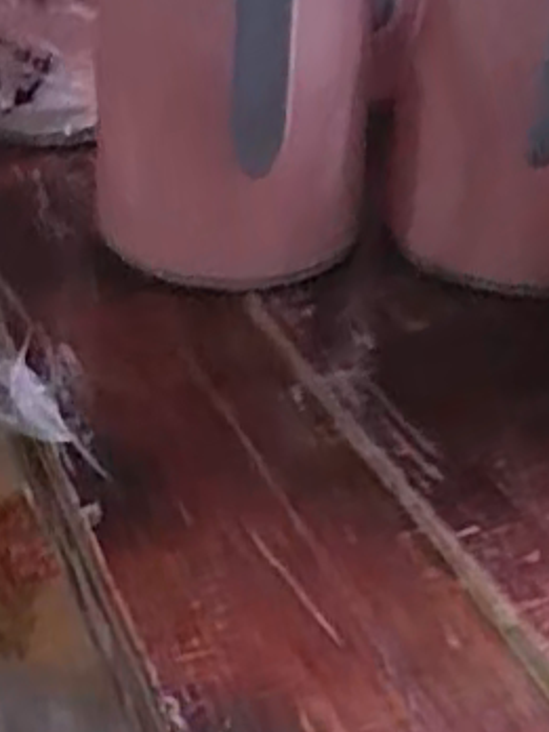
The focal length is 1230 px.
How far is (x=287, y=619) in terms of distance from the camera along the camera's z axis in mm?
437

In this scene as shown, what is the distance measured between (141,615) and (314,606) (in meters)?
0.063

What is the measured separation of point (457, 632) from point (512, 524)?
0.060 metres

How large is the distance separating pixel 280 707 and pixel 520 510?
5.49 inches

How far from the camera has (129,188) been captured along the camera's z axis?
0.716 meters

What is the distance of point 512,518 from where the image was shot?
0.482 metres

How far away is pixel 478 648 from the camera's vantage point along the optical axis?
0.432 m

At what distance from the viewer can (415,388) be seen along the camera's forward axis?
55.7 cm

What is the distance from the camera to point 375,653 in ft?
1.404

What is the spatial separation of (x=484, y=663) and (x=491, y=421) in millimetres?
140

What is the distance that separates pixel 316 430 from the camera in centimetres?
52.2

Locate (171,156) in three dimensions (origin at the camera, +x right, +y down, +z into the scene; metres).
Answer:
(-0.058, -0.117, 0.690)

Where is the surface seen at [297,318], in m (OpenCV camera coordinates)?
(0.011, -0.023, 0.602)

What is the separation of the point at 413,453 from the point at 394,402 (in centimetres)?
3.5

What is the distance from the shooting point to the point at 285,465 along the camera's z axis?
0.503m

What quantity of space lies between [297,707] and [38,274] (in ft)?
1.341

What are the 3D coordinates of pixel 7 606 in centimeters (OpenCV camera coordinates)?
(-26.8, 24.2, 121.0)

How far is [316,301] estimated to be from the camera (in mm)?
616
